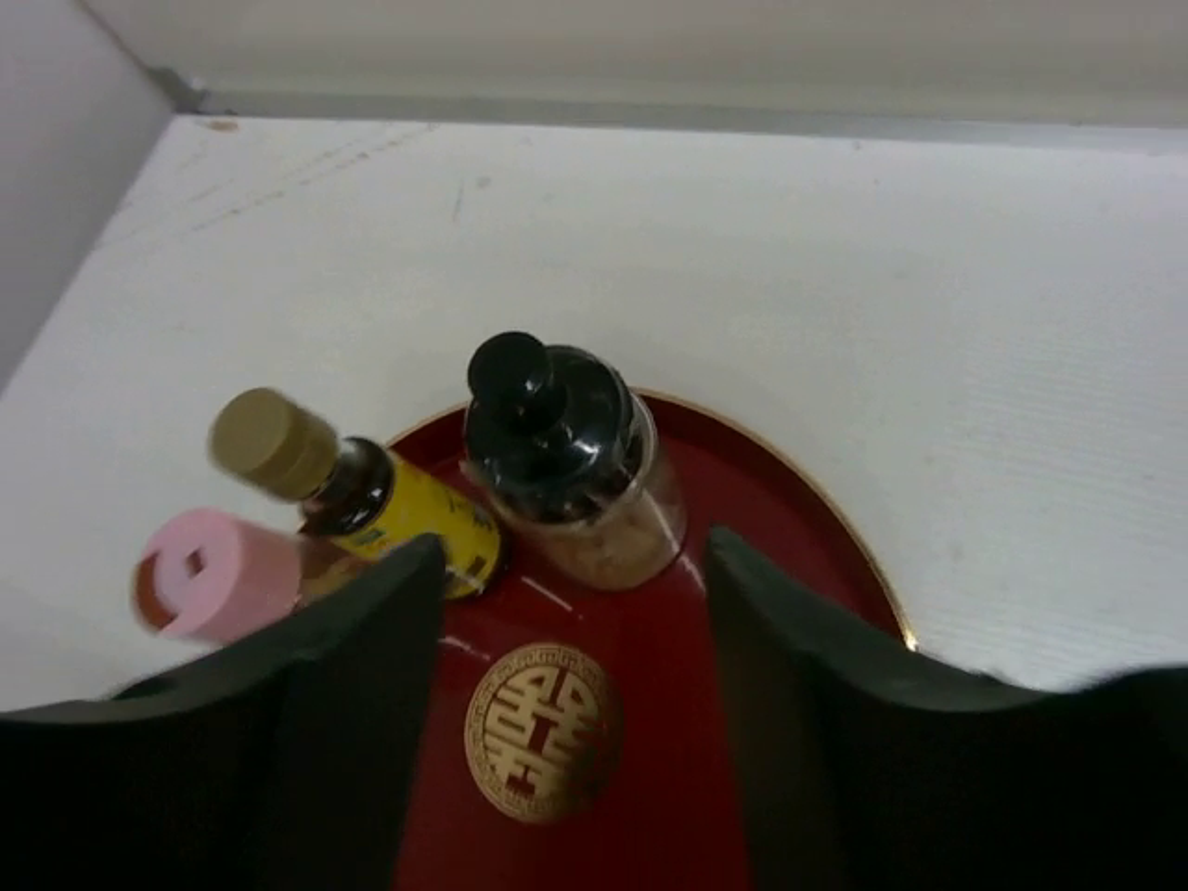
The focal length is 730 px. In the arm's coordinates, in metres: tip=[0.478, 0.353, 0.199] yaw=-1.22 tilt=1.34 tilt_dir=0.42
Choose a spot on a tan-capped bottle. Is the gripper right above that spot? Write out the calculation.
Tan-capped bottle: at (364, 500)
Going straight down, the gripper lands at: (704, 677)
Gap right in the image ~ -0.092 m
Gap up in the image ~ 0.044 m
Image right, in the arm's axes = (cos(yaw), sin(yaw)) = (cos(-1.22), sin(-1.22)) = (0.344, -0.939)
Image up, in the arm's axes = (-sin(yaw), cos(yaw)) = (0.939, 0.344)
Move = gap right * image right + gap up * image up = -0.092 * (0.344, -0.939) + 0.044 * (0.939, 0.344) = (0.010, 0.102) m
New position = tip + move = (0.478, 0.353) + (0.010, 0.102) = (0.488, 0.455) m
Distance to move = sqrt(0.010**2 + 0.102**2) = 0.102 m
Lined up (within 0.02 m)? 0.102 >= 0.02, so no
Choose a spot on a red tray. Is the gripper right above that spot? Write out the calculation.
Red tray: at (576, 771)
Going straight down, the gripper lands at: (704, 677)
Gap right in the image ~ -0.055 m
Gap up in the image ~ -0.034 m
Image right, in the arm's axes = (cos(yaw), sin(yaw)) = (cos(-1.22), sin(-1.22)) = (0.344, -0.939)
Image up, in the arm's axes = (-sin(yaw), cos(yaw)) = (0.939, 0.344)
Move = gap right * image right + gap up * image up = -0.055 * (0.344, -0.939) + (-0.034) * (0.939, 0.344) = (-0.051, 0.040) m
New position = tip + move = (0.478, 0.353) + (-0.051, 0.040) = (0.427, 0.393) m
Distance to move = sqrt((-0.051)**2 + 0.040**2) = 0.065 m
Lined up (within 0.02 m)? 0.065 >= 0.02, so no
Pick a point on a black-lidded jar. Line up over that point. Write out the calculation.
Black-lidded jar: at (567, 459)
Going straight down, the gripper lands at: (704, 677)
Gap right in the image ~ -0.021 m
Gap up in the image ~ 0.049 m
Image right, in the arm's axes = (cos(yaw), sin(yaw)) = (cos(-1.22), sin(-1.22)) = (0.344, -0.939)
Image up, in the arm's axes = (-sin(yaw), cos(yaw)) = (0.939, 0.344)
Move = gap right * image right + gap up * image up = -0.021 * (0.344, -0.939) + 0.049 * (0.939, 0.344) = (0.039, 0.037) m
New position = tip + move = (0.478, 0.353) + (0.039, 0.037) = (0.517, 0.390) m
Distance to move = sqrt(0.039**2 + 0.037**2) = 0.054 m
Lined up before the move (within 0.02 m)? 0.054 >= 0.02, so no
